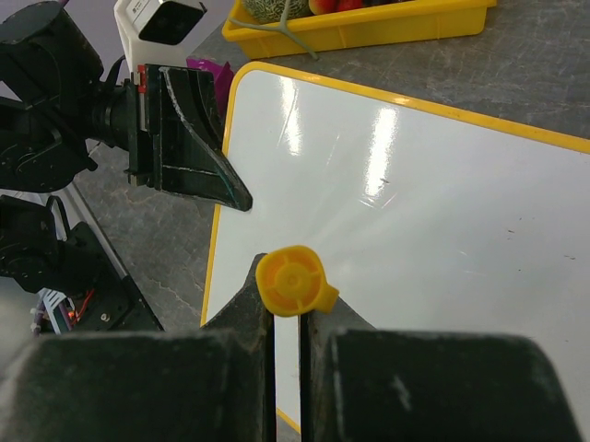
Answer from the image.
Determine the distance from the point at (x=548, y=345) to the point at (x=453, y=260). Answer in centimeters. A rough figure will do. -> Approximately 6cm.
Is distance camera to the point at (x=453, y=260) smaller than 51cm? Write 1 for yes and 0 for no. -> 1
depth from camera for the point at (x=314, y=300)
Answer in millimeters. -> Approximately 87mm.
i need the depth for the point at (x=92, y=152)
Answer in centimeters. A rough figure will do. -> Approximately 67cm.
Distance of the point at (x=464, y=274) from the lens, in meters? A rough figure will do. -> Approximately 0.20m.
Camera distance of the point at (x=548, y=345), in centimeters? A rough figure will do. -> Approximately 18cm.
